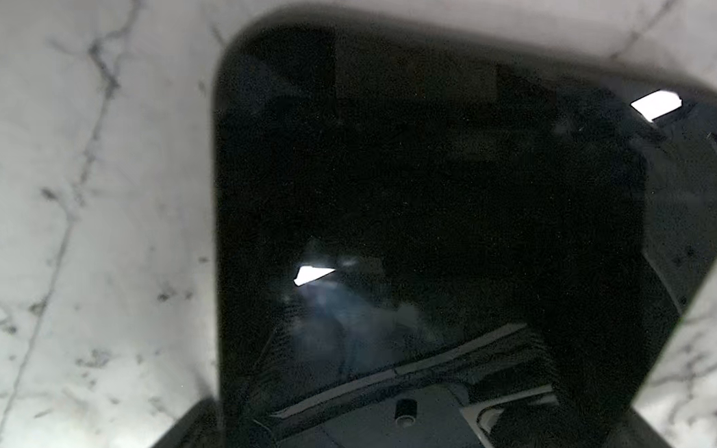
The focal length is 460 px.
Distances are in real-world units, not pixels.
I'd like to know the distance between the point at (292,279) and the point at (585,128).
4.8cm.
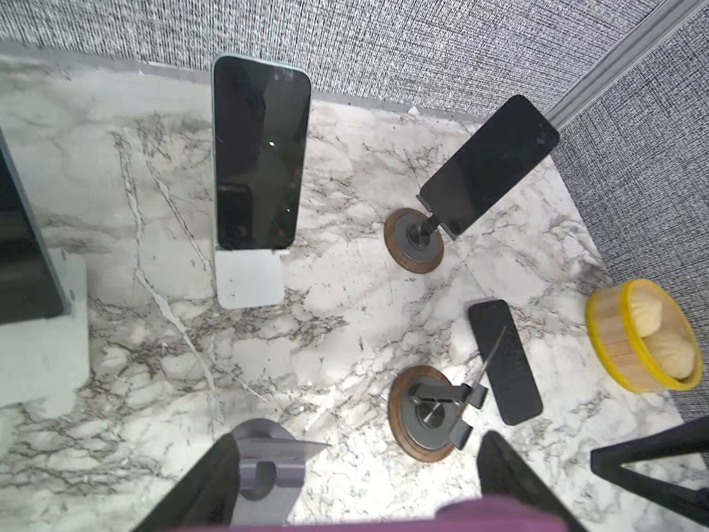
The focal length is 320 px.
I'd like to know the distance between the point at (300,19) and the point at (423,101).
26.2cm.
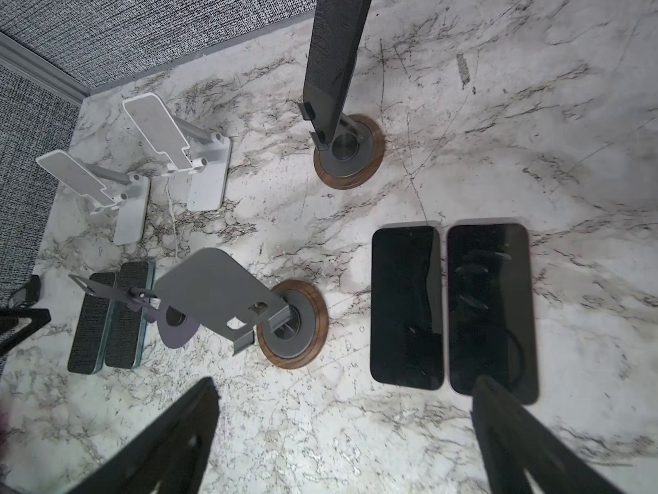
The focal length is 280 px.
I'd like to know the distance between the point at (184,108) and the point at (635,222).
64.9cm.
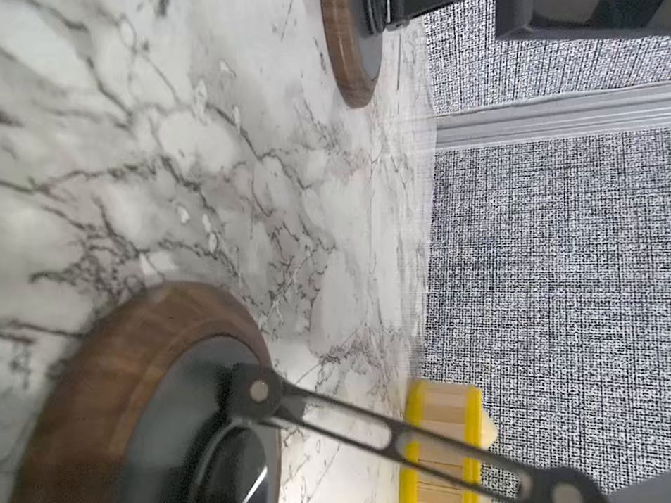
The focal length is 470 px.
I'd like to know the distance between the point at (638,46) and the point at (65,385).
73.6cm.
